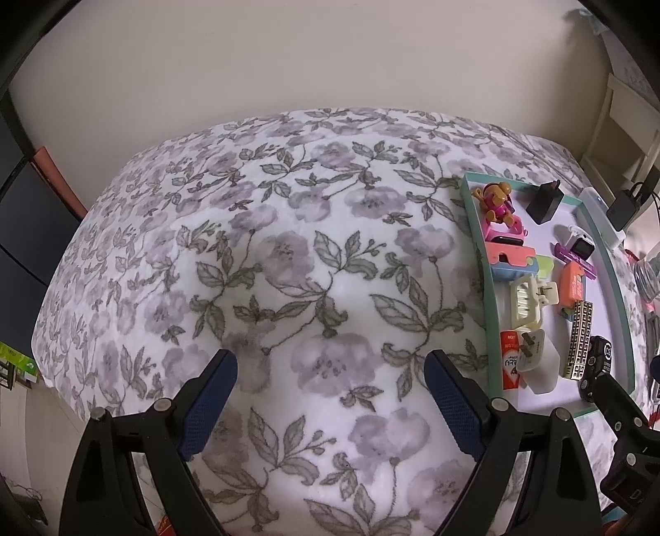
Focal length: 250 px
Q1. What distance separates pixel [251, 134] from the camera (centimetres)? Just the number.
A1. 43.9

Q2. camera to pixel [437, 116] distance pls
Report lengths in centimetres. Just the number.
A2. 39.7

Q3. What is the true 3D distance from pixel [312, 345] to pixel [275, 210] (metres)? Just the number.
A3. 0.182

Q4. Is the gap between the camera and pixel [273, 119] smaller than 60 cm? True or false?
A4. true

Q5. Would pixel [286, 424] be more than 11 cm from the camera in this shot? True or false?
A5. true

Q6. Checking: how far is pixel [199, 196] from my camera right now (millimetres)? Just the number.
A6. 359

